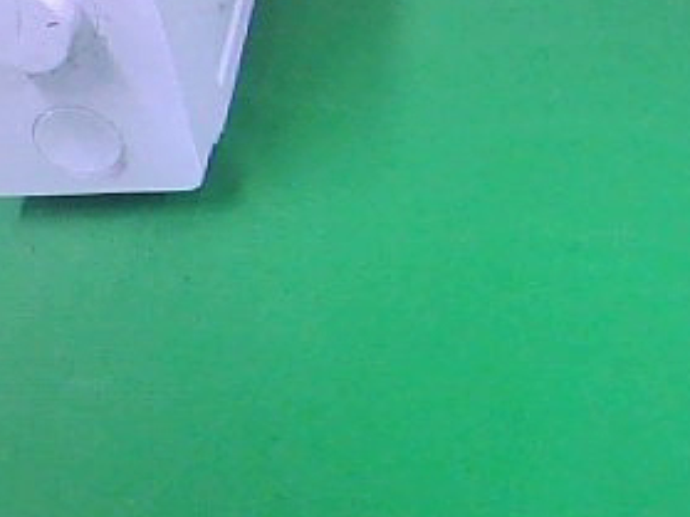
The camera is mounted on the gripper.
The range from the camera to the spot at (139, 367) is 49.2 centimetres.
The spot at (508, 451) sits 44.2 centimetres from the camera.
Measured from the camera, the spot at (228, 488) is 44.6 centimetres away.
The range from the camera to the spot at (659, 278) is 49.5 centimetres.
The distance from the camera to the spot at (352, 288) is 51.0 centimetres.
